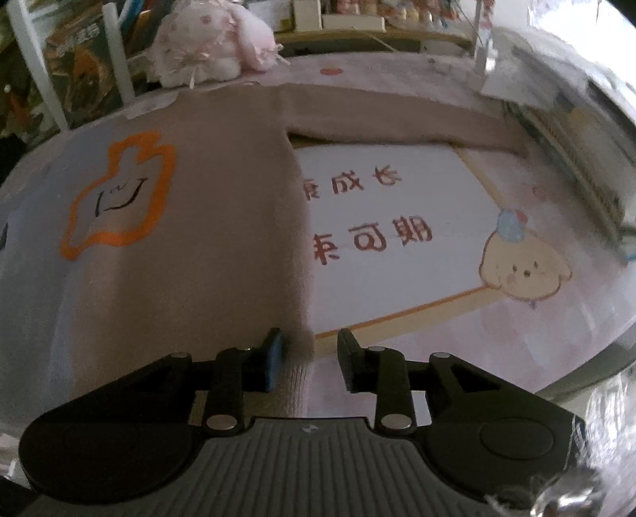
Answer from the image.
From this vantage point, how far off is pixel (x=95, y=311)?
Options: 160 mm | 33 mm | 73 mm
160 mm
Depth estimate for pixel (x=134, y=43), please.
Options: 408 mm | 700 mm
408 mm
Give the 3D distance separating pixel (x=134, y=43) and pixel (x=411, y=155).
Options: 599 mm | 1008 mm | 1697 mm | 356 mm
599 mm
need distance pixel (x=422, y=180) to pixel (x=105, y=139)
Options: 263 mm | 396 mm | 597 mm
396 mm
